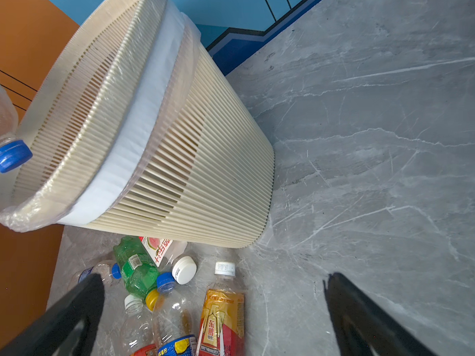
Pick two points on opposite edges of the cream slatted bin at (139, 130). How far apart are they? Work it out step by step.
Physical size ≈ 37.3 cm
Edge pixels: (46, 77), (269, 203)
Size in pixels = √((269 − 46)² + (203 − 77)²) = 256 px
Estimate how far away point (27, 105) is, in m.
0.569
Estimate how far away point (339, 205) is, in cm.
30.9
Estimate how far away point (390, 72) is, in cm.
33.6
